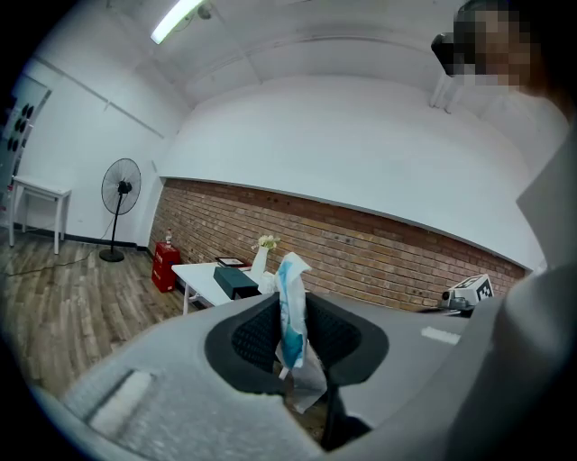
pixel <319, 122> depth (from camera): 1006 millimetres
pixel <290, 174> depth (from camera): 1008 millimetres
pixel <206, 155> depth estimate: 1385 millimetres
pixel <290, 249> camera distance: 1065 millimetres
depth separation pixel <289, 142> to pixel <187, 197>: 524 millimetres
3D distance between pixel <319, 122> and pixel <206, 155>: 1323 millimetres
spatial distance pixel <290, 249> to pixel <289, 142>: 908 millimetres
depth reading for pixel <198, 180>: 1419 millimetres
